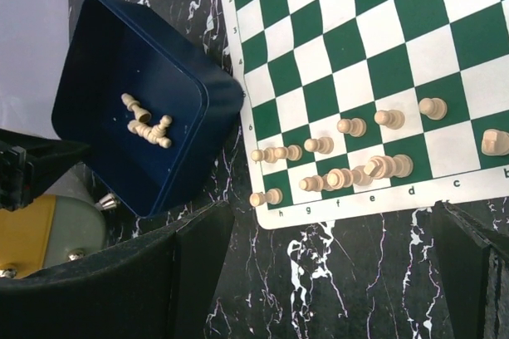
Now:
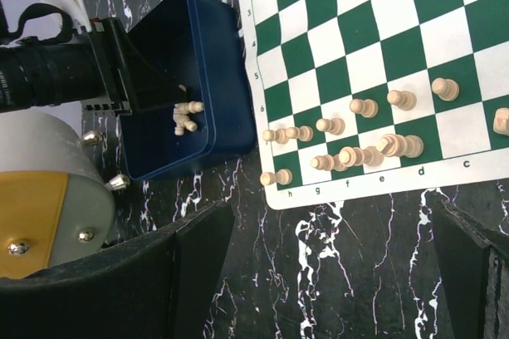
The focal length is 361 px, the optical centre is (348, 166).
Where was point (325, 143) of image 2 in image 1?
[314, 162]
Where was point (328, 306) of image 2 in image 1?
[322, 327]
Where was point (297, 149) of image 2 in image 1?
[287, 168]
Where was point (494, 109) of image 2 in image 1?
[482, 129]
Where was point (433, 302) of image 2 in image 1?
[427, 323]
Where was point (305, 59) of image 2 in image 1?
[292, 77]
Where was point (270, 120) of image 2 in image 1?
[258, 138]
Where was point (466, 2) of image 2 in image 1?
[451, 20]
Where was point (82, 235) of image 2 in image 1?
[72, 257]
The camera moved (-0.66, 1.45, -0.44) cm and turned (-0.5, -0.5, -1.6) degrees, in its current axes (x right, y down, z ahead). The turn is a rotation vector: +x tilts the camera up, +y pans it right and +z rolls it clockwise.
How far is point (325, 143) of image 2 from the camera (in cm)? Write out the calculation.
Same point in image 1: (314, 162)
Lens distortion: small
Without the rotation = (314, 162) rotated by (0.5, 0.5, 1.6) degrees = (317, 158)
Disparity in y = 158 - 143 = 15 px
Pixels from centre = 158 - 166 = -8 px
Depth = (focal length * move down - pixels from centre * move ahead) / disparity = (361 * 1.45 - (-8) * (-0.44)) / 15 = (523.45 - 3.52) / 15 = 519.93 / 15 = 34.7 cm
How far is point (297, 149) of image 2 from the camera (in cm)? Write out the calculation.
Same point in image 1: (287, 168)
Lens distortion: small
Without the rotation = (287, 168) rotated by (0.5, 0.5, 1.6) degrees = (290, 163)
Disparity in y = 163 - 149 = 14 px
Pixels from centre = 163 - 166 = -3 px
Depth = (focal length * move down - pixels from centre * move ahead) / disparity = (361 * 1.45 - (-3) * (-0.44)) / 14 = (523.45 - 1.32) / 14 = 522.13 / 14 = 37.3 cm
